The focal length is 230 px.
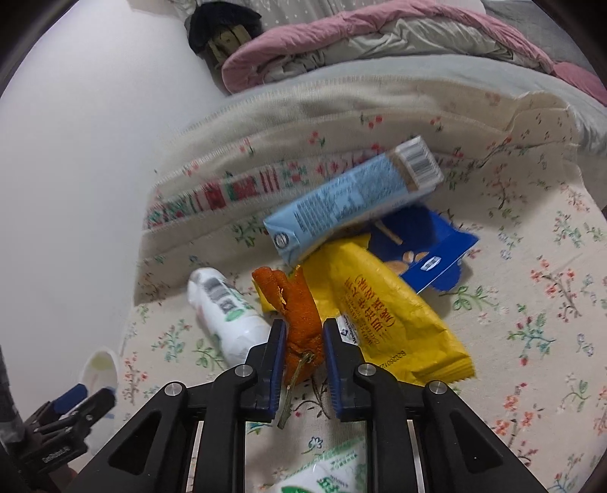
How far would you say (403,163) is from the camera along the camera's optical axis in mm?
122

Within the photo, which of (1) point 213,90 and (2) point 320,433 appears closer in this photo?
(2) point 320,433

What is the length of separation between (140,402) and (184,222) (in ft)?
0.605

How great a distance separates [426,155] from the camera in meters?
0.118

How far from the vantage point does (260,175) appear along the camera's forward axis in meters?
0.168

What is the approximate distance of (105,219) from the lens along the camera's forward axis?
0.610 meters

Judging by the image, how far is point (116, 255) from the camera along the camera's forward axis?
25.42 inches

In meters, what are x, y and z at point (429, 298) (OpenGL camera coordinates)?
(0.083, -0.021, -0.140)

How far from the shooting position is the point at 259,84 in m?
0.638

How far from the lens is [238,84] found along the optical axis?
62.1cm

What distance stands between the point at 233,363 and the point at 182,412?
77mm

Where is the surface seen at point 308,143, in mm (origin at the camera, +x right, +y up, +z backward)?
(3, 92, -157)

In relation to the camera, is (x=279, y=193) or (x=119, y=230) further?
(x=119, y=230)

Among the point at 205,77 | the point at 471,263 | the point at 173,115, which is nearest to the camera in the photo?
the point at 471,263

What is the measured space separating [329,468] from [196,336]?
0.157 meters

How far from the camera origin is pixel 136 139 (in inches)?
30.47

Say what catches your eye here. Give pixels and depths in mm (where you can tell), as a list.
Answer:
- dark bag (220, 27)
- floral bed cover (531, 322)
- white yogurt bottle (227, 314): 145 mm
- yellow snack wrapper (386, 314): 114 mm
- light blue carton (352, 200): 131 mm
- dark blue wrapper (436, 258): 131 mm
